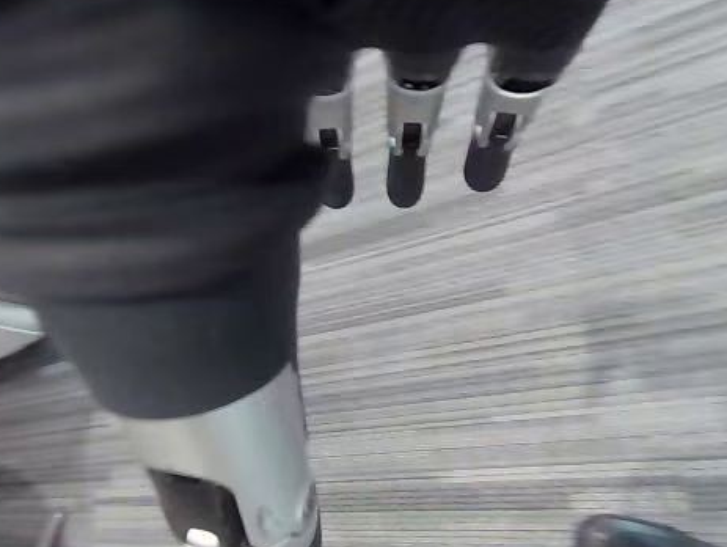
**Estimate depth: the spot at (390, 396). In mm, please.**
614 millimeters.

**Estimate depth: the spot at (394, 506). In mm, please.**
568 millimeters.

**Estimate depth: the spot at (120, 392). In mm, please.**
70 millimeters.

**Estimate depth: the spot at (30, 393). In mm, please.**
946 millimeters.

**Estimate depth: the spot at (311, 524). In mm, please.**
102 millimeters.

